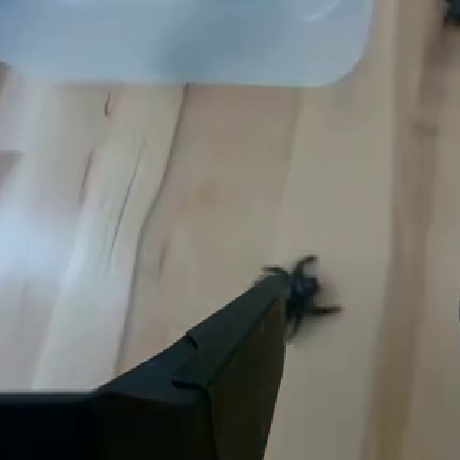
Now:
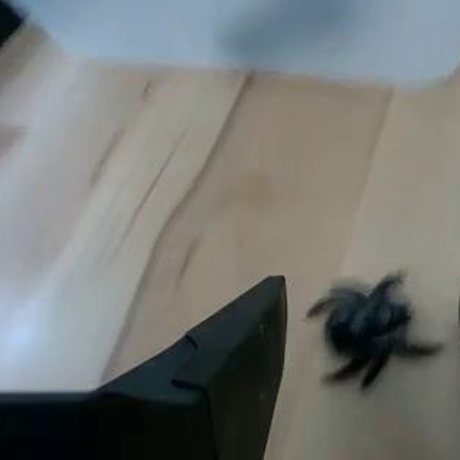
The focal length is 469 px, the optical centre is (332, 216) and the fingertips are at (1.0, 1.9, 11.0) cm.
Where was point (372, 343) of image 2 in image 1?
[297, 308]
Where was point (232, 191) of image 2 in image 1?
[188, 196]
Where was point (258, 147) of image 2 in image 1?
[202, 155]
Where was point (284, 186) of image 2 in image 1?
[226, 189]
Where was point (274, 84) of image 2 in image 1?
[208, 90]
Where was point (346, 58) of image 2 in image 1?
[260, 68]
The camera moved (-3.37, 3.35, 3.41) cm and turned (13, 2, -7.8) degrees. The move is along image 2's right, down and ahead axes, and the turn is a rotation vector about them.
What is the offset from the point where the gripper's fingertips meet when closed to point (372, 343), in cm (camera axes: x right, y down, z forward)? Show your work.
Match in image 1: (297, 308)
Lens distortion: small
Corrected for the turn = (297, 308) rotated by (-13, -2, 7.8) degrees = (257, 419)
Parallax in x = 257 − 372 = -115 px
Pixels from centre = 257 − 332 = -75 px
Depth = (focal length × move right − pixels from centre × move ahead) / parallax = (469 × (-3.37) − (-75) × 3.41) / (-115) = (-1580.53 − (-255.75)) / (-115) = -1324.78 / (-115) = 11.5 cm
Right of the camera = (x − centre x) × depth / focal length = (372 − 332) × 11.5 / 469 = 1.0 cm
Down from the camera = (y − centre y) × depth / focal length = (343 − 216) × 11.5 / 469 = 3.1 cm
Offset = (right, down, depth) − fingertips = (1.0, 3.1, 11.5) − (1.0, 1.9, 11.0) = (0.0, 1.2, 0.5) cm
Between the fingers? maybe
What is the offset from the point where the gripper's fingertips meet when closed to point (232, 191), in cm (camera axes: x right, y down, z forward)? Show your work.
Match in image 1: (188, 196)
Lens distortion: small
Corrected for the turn = (188, 196) rotated by (-13, -2, 7.8) degrees = (165, 282)
Parallax in y = 282 − 191 = 91 px
Pixels from centre = 282 − 216 = 66 px
Depth = (focal length × move down − pixels from centre × move ahead) / parallax = (469 × 3.35 − 66 × 3.41) / 91 = (1571.15 − 225.06) / 91 = 1346.09 / 91 = 14.8 cm
Right of the camera = (x − centre x) × depth / focal length = (232 − 332) × 14.8 / 469 = -3.2 cm
Down from the camera = (y − centre y) × depth / focal length = (191 − 216) × 14.8 / 469 = -0.8 cm
Offset = (right, down, depth) − fingertips = (-3.2, -0.8, 14.8) − (1.0, 1.9, 11.0) = (-4.2, -2.7, 3.8) cm
Between the fingers? no
